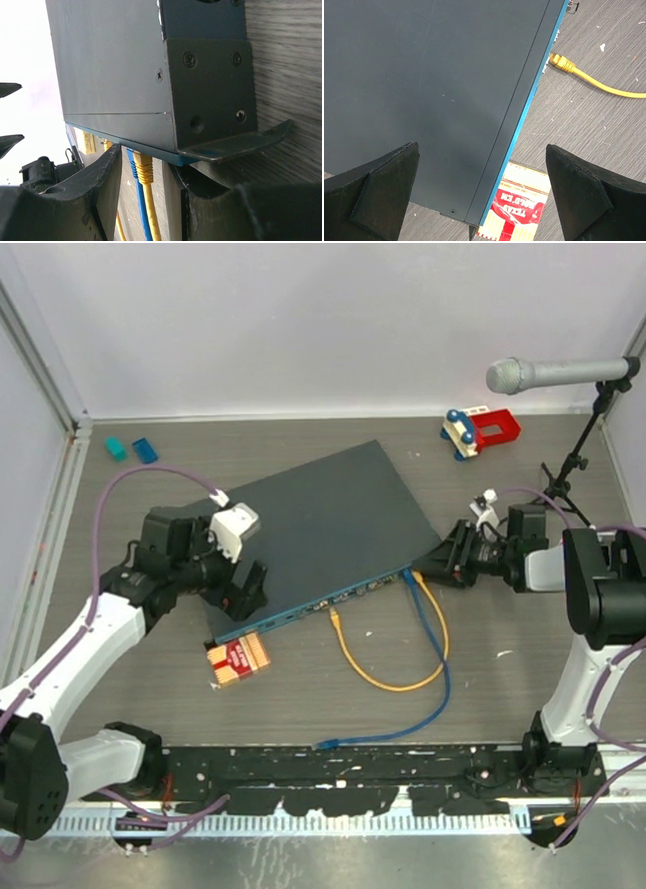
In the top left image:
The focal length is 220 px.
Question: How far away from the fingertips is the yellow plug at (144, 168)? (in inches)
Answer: 0.5 inches

